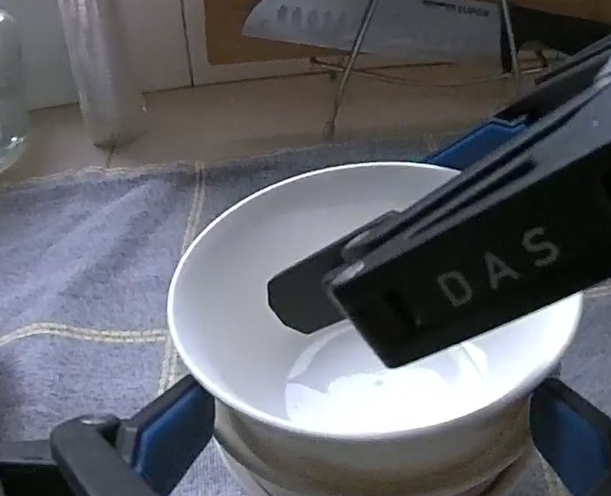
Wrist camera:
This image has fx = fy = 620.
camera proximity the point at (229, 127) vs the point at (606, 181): The point at (606, 181)
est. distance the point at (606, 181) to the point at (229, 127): 389 mm
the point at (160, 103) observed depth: 486 mm
